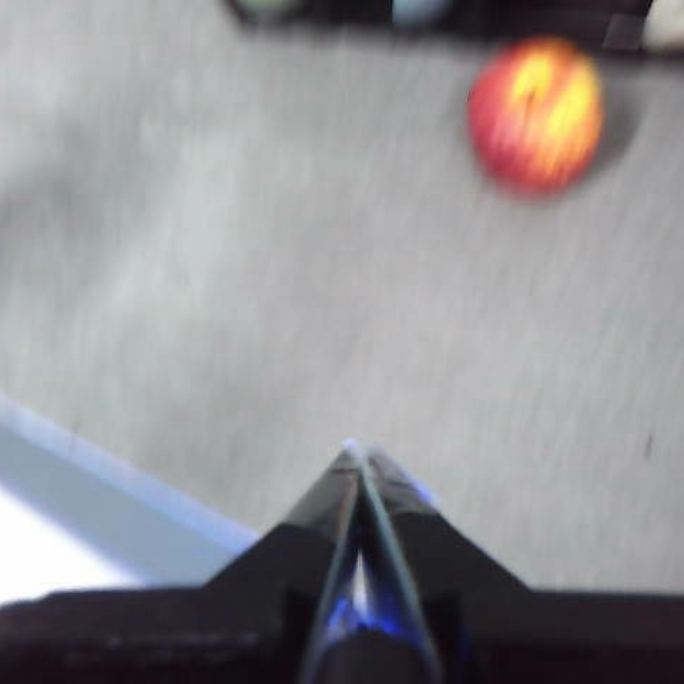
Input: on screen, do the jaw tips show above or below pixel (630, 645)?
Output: above
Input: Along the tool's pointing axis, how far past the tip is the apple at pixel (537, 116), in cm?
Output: roughly 23.2 cm
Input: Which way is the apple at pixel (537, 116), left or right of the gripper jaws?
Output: right
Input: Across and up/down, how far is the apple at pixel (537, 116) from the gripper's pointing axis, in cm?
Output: right: 9.0 cm, up: 6.0 cm
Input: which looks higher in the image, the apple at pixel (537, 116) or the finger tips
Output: the apple at pixel (537, 116)
